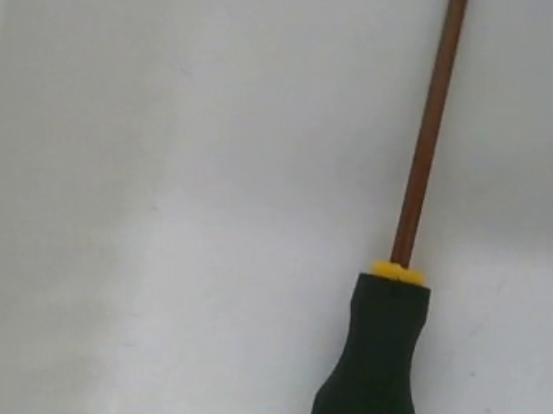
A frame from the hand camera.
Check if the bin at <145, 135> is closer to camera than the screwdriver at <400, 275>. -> no
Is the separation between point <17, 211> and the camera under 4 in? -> no
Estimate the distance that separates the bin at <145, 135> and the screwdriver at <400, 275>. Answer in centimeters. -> 8.2 cm
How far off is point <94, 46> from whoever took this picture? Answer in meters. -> 0.190 m
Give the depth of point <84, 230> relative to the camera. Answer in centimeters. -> 18.8 cm
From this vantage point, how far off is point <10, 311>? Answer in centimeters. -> 19.1 cm
